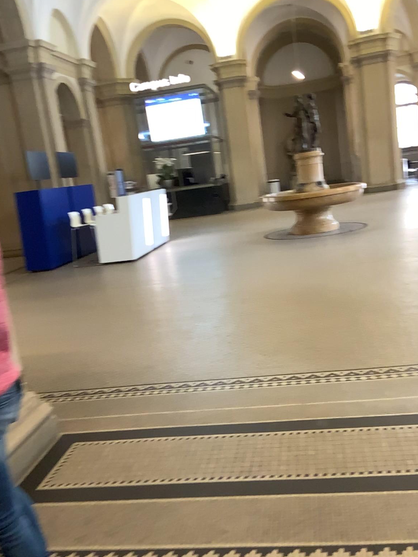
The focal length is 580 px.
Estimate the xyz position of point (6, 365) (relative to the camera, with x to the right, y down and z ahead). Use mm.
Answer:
(-595, 257, 1697)

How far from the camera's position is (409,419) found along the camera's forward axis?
2966 mm

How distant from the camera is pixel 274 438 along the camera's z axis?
298 centimetres

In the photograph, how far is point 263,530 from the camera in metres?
2.21

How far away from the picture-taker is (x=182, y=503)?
2.48 meters

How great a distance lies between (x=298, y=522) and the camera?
7.26ft

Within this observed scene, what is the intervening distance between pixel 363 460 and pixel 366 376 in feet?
3.49

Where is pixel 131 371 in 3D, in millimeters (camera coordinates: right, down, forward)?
(-589, 701, 4343)

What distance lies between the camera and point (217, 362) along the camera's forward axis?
4.28 m

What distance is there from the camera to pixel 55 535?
2377mm

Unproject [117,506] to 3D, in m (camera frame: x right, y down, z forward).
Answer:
(-0.41, 1.01, 2.53)

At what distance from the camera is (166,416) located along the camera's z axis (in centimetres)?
344

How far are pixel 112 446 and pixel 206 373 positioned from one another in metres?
1.13

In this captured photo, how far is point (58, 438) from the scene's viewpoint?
3298 mm
